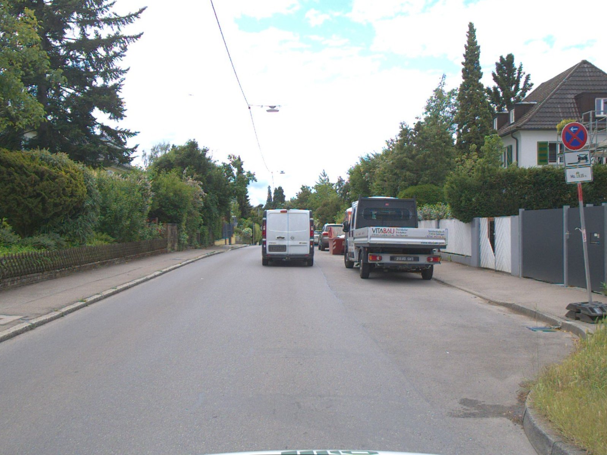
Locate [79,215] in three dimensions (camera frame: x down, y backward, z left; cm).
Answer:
(-33, -1795, 660)

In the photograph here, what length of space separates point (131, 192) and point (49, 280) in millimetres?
9302

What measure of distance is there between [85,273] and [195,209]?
64.8 feet

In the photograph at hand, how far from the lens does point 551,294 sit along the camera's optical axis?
12237 millimetres

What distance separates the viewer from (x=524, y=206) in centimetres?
1594

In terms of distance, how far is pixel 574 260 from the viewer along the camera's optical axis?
1322cm

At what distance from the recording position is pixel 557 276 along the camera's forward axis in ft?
45.7

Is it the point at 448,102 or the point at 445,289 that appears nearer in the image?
the point at 445,289

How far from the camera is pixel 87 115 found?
29.1 metres

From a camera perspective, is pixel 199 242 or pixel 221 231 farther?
pixel 221 231

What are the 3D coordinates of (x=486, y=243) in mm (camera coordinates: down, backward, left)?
(472, -19220, -5719)

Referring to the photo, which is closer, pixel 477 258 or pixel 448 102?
pixel 477 258

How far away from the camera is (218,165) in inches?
1865

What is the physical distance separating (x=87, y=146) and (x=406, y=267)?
20205 millimetres

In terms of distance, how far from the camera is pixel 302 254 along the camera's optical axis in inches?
814

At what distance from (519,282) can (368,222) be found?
5873mm

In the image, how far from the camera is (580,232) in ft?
42.5

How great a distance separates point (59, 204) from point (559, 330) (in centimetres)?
1371

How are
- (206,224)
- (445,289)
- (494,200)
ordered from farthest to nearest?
1. (206,224)
2. (494,200)
3. (445,289)

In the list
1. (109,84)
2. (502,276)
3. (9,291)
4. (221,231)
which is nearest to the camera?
(9,291)

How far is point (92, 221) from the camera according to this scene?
60.5 feet

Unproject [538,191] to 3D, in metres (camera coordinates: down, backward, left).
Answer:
(-1.12, -19.84, -7.57)

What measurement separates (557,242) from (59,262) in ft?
39.6
